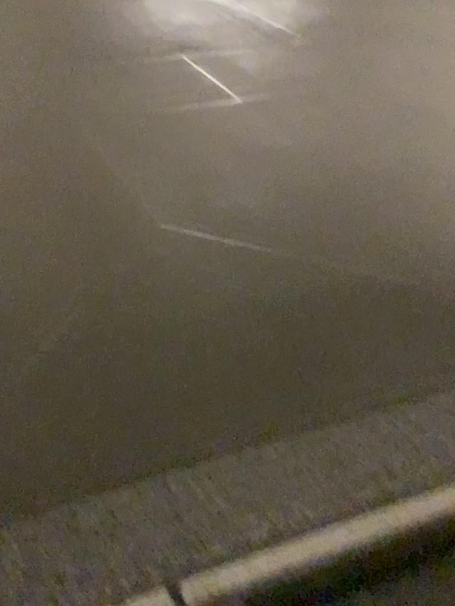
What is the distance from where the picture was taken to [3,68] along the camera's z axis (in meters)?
3.83

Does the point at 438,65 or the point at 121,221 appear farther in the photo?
the point at 438,65

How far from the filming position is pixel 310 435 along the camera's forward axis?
5.65ft

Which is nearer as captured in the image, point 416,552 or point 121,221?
point 416,552

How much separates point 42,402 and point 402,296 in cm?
108

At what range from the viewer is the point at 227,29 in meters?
4.65

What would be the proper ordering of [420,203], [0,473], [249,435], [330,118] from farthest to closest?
[330,118] → [420,203] → [249,435] → [0,473]

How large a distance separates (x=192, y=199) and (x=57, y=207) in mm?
472

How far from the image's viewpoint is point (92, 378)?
1.84 metres

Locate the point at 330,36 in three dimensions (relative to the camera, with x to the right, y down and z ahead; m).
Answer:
(0.63, -1.62, 4.59)

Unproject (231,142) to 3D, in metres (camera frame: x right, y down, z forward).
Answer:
(0.02, -0.66, 3.10)

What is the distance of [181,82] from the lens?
372 cm

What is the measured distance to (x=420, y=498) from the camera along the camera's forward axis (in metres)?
1.56

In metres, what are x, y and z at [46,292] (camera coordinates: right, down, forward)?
(-0.52, -0.03, 2.14)

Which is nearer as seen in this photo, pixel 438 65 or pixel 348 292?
pixel 348 292

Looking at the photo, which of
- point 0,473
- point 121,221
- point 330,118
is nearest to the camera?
point 0,473

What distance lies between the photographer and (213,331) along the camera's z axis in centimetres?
203

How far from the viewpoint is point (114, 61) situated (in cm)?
399

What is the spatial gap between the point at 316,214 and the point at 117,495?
4.55ft

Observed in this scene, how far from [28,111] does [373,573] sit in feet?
8.34

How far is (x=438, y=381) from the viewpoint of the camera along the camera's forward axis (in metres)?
1.90

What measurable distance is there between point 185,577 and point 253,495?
0.80ft

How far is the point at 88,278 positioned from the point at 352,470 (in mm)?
991
